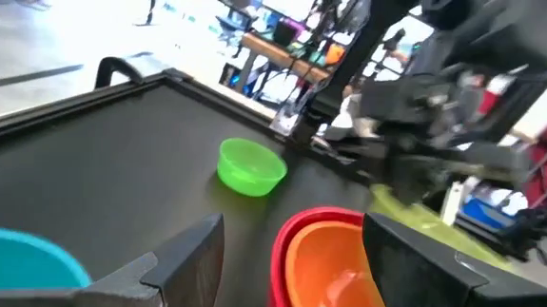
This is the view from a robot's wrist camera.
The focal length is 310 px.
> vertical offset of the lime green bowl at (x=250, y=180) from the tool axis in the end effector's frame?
down 121 millimetres
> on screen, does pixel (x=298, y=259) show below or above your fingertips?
below
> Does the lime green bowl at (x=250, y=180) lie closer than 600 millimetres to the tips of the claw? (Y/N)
Y
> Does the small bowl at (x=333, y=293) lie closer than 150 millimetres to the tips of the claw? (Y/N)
N
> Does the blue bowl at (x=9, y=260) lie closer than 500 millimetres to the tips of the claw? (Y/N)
Y
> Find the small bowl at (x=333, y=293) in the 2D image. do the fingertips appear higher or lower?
higher
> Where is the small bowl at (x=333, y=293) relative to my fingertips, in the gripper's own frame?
right 67 millimetres, down 191 millimetres and forward 186 millimetres
